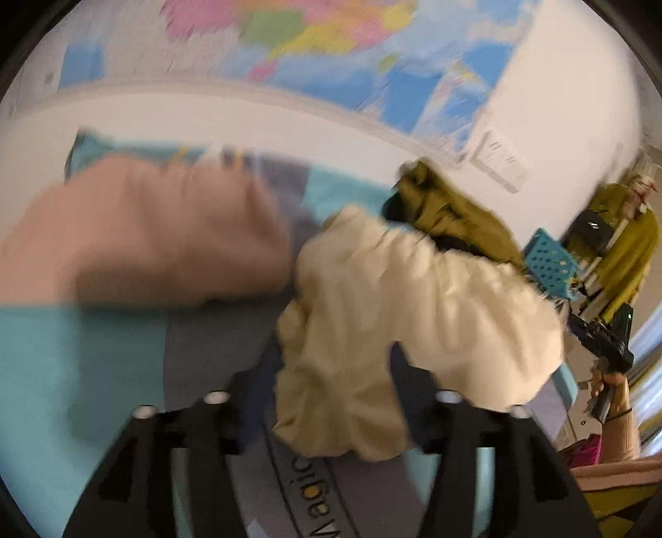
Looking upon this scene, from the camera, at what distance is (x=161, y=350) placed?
0.134m

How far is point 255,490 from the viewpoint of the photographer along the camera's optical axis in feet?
0.331

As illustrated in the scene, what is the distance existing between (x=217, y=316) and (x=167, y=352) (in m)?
0.048

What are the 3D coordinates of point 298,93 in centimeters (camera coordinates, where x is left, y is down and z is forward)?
(4.8, -27.7, 29.2)

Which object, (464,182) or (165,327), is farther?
(464,182)

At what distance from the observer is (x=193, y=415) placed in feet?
0.207

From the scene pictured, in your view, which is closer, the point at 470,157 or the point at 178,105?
the point at 178,105

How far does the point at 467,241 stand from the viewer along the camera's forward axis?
0.437m

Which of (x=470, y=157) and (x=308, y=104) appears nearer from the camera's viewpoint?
(x=308, y=104)

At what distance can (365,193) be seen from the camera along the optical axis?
1.445ft

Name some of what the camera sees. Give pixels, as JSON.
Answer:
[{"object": "pink garment", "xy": [141, 240]}, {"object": "crumpled cream garment", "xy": [414, 306]}]

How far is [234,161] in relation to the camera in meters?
0.329

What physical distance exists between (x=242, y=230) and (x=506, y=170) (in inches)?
25.38

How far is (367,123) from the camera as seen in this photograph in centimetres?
35.7

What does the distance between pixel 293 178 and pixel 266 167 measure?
48mm

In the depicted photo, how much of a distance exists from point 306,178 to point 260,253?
0.242m

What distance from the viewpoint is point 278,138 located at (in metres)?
0.339

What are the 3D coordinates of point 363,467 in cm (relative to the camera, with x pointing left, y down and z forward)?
(-2.3, 12.8, 14.2)
